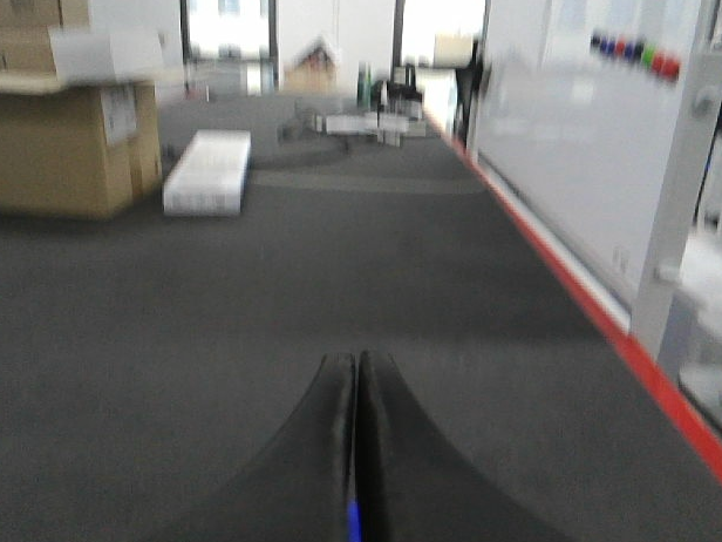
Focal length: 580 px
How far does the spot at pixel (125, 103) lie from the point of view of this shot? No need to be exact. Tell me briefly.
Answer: The depth of the spot at pixel (125, 103) is 105 cm.
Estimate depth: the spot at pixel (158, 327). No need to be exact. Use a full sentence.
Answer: The camera sees the spot at pixel (158, 327) at a depth of 68 cm.
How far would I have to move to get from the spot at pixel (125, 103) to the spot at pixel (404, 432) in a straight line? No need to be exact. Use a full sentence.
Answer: Measured point to point, the spot at pixel (125, 103) and the spot at pixel (404, 432) are 110 cm apart.
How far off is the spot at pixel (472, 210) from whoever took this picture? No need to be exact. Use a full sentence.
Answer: The estimated depth of the spot at pixel (472, 210) from the camera is 119 cm.
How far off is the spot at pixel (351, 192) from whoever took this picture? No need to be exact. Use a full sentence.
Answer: From where the picture was taken, the spot at pixel (351, 192) is about 128 cm away.
